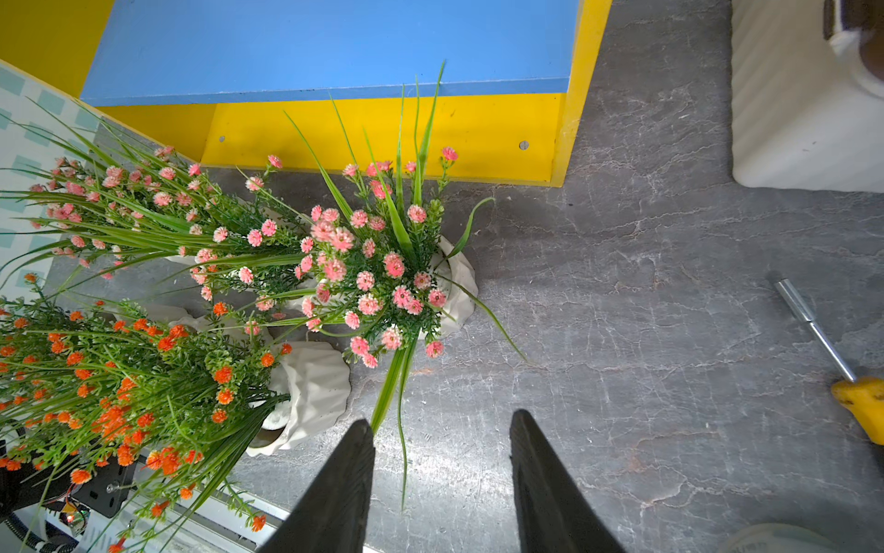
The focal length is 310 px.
TCP to the white pot near <311, 373> along tool axis (inches) = 6.1
side shift to align with the white pot near <311, 373> (inches) = left 4.6
